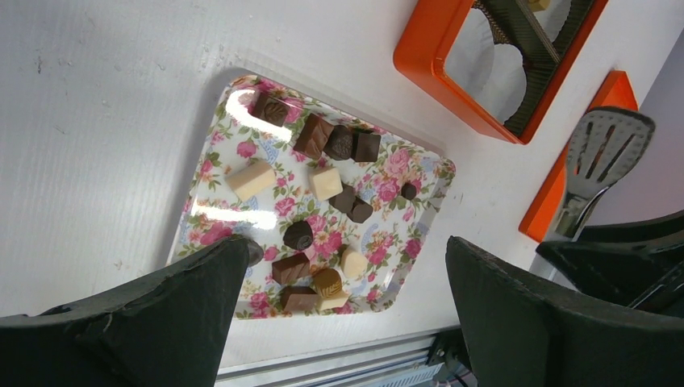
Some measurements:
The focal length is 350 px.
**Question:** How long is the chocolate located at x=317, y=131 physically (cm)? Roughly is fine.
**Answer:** 3 centimeters.

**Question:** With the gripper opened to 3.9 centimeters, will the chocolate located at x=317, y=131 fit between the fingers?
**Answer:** Yes.

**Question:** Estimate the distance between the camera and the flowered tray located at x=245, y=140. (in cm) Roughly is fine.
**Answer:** 28 centimeters.

